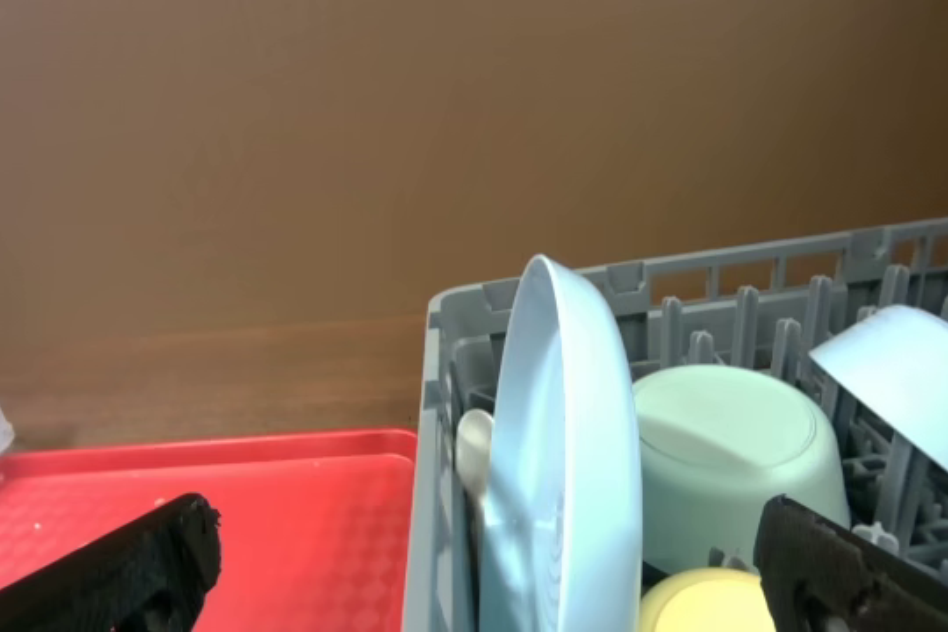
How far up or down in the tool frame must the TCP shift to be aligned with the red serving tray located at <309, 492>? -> Down: 0.205 metres.
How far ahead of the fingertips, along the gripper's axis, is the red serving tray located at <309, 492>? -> 0.235 metres.
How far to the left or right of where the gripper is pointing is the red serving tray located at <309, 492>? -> Left: 0.124 metres.
